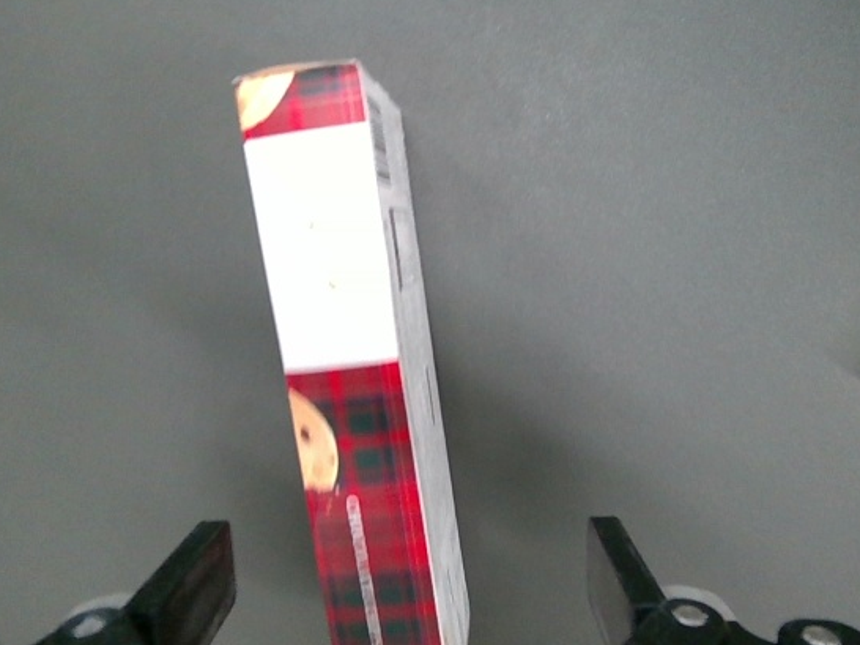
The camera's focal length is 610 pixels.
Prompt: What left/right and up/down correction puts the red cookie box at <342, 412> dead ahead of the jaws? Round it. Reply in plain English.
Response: About 0.02 meters to the left and 0.02 meters up.

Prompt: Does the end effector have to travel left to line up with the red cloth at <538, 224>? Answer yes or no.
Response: This image doesn't seem to have a red cloth in it.

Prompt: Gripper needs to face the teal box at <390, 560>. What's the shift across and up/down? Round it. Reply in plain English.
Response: I can't tell, because I don't see any teal box.

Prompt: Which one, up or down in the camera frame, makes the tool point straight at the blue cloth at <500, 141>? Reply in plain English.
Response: I can't answer that: there isn't a blue cloth in the photo.

